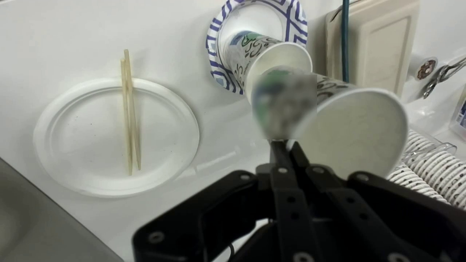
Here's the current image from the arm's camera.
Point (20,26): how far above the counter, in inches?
Its height is 0.0 inches.

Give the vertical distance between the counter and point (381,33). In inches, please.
It's 2.7 inches up.

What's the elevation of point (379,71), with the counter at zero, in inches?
It's 2.7 inches up.

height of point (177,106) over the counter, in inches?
Its height is 0.6 inches.

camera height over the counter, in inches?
The camera is at 14.2 inches.

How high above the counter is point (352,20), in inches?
It's 2.1 inches up.

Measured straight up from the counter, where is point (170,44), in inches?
Its height is 0.0 inches.

